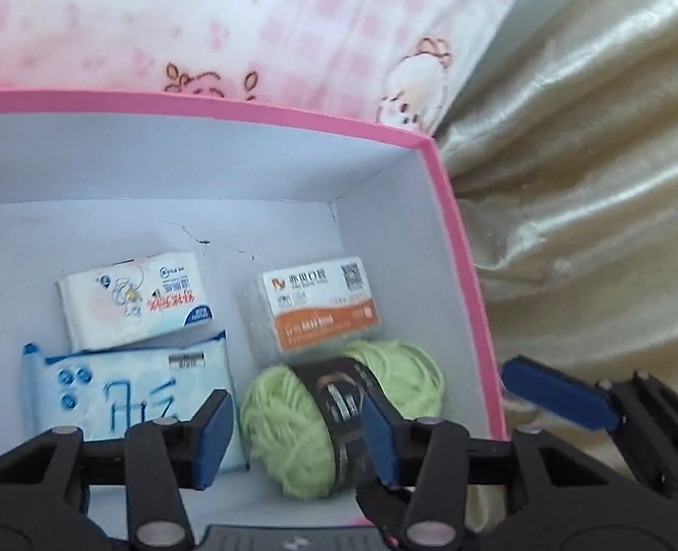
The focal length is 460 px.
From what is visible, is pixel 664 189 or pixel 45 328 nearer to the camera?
pixel 45 328

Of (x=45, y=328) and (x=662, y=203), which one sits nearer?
(x=45, y=328)

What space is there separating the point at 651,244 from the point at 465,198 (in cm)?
26.5

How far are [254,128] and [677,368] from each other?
535 mm

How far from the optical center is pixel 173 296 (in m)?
0.24

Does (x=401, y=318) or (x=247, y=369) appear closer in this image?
(x=247, y=369)

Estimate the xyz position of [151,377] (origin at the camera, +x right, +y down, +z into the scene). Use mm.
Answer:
(-97, 53, 222)

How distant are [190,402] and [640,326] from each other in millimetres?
500

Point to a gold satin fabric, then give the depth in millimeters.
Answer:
(627,159), 432 millimeters

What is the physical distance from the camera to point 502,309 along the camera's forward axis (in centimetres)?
63.3

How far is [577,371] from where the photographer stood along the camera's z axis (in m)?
0.53

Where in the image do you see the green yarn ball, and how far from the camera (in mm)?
[288, 436], 222 mm

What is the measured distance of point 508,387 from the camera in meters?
0.20

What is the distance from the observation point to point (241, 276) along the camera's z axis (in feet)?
0.98

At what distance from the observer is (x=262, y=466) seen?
0.850ft

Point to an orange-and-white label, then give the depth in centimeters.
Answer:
(319, 305), 28.8 centimeters

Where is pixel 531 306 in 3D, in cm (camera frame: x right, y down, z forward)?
(26.8, 4.0, 60.0)

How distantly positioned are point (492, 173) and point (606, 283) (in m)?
0.21

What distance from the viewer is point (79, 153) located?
0.19m

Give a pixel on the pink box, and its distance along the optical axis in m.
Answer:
(468,259), 0.269 m

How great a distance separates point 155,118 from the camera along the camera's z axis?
18.7cm
